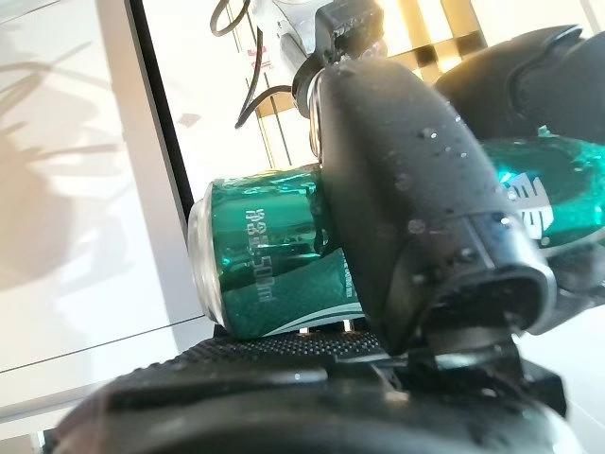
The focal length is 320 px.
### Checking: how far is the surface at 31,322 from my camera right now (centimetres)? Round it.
Around 36 centimetres.

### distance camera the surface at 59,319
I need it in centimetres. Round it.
36 centimetres, roughly.

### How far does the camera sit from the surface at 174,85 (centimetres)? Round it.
I'd estimate 33 centimetres.

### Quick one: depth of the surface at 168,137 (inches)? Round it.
It's roughly 13 inches from the lens.

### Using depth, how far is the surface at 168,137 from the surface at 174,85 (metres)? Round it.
approx 0.05 metres

